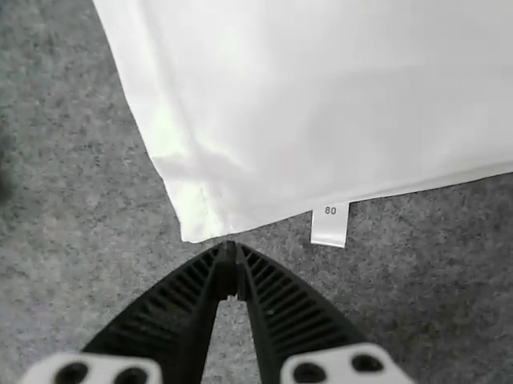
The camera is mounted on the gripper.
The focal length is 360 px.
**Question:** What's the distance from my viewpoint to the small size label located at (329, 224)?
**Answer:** I'd say 157 millimetres.

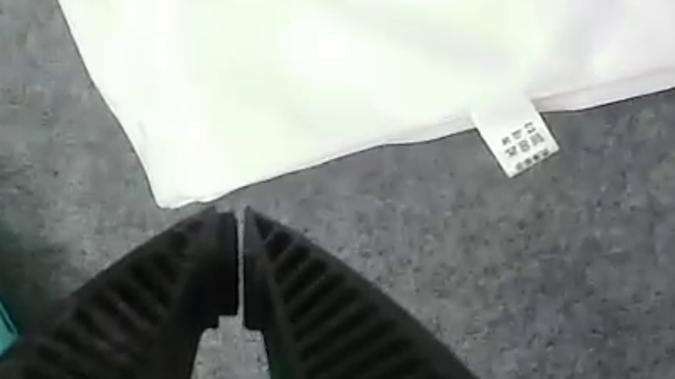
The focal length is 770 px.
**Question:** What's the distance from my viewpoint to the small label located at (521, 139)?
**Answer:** I'd say 182 millimetres.

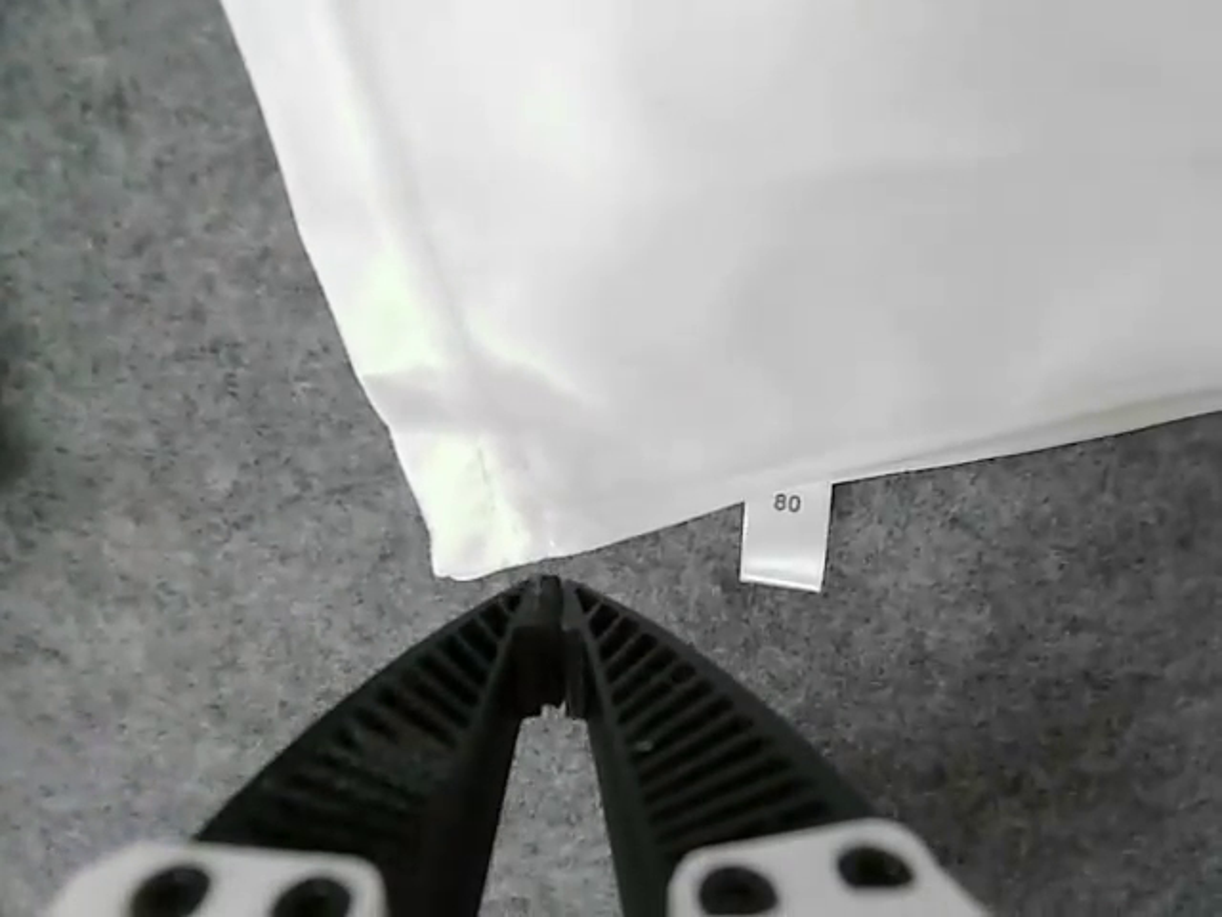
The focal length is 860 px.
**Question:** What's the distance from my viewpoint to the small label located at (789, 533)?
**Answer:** I'd say 157 millimetres.

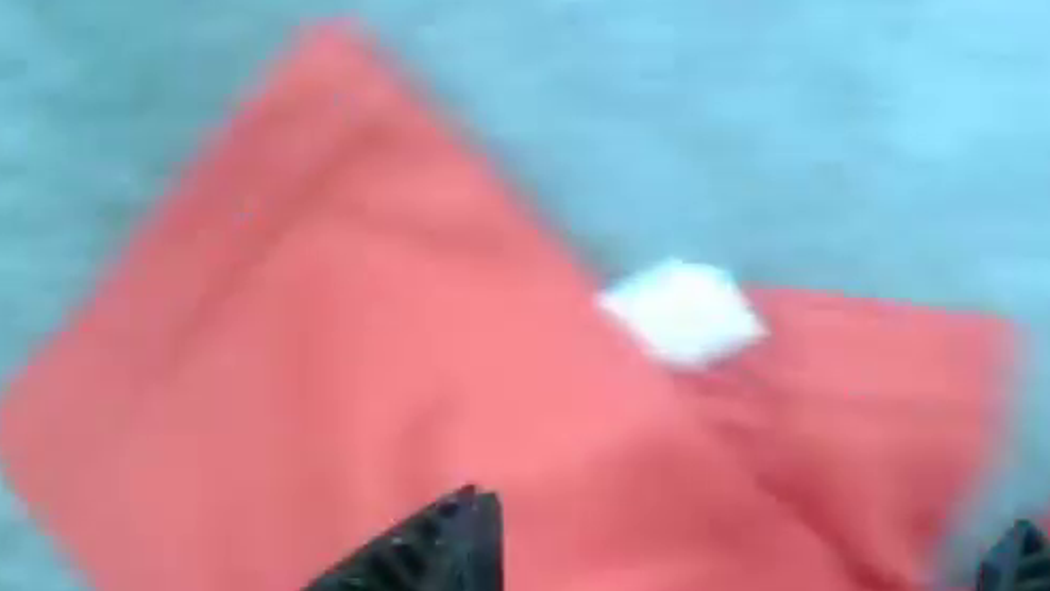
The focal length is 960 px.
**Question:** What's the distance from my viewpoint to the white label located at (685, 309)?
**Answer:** I'd say 175 millimetres.

